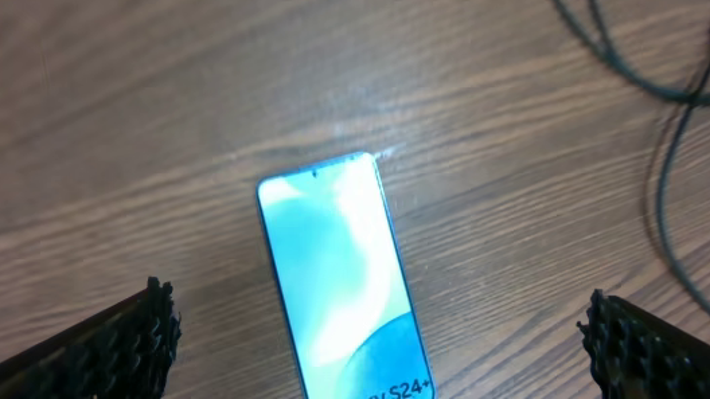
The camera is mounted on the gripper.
Tell me the distance from the camera to the phone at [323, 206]. Measure in millimeters. -> The phone sits about 266 mm away.
is the gripper right of the phone
True or false? -> true
